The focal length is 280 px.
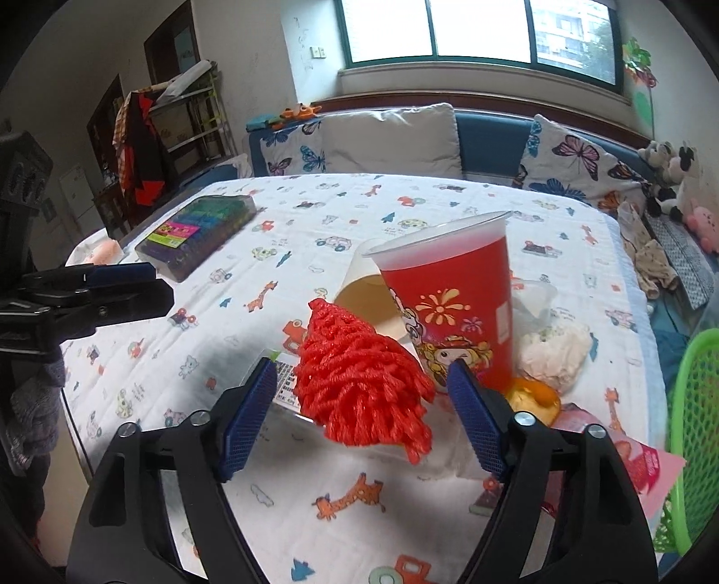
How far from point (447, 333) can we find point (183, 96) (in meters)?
1.98

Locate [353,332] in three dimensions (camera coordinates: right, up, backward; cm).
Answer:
(-0.3, -1.7, -11.3)

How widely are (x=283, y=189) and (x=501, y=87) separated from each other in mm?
1607

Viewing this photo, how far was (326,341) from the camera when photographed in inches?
4.36

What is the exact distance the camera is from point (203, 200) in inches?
19.43

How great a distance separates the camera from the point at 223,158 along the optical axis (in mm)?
1662

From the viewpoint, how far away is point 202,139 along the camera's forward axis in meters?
1.66

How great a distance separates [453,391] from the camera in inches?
4.28

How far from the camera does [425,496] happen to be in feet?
0.46

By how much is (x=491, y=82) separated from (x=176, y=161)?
223.4cm

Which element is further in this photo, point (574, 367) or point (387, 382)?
point (574, 367)

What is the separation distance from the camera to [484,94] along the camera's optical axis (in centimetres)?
105.4

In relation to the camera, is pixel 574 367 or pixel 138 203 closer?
pixel 574 367

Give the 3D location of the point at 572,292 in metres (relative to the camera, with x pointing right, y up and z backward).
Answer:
(0.232, -0.001, -0.237)

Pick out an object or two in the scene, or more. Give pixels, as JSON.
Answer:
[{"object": "fuzzy grey sleeve", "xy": [34, 404]}]

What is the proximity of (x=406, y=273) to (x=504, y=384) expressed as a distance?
99mm

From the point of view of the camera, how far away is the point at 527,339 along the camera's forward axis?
6.68 inches

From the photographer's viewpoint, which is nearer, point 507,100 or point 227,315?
point 227,315
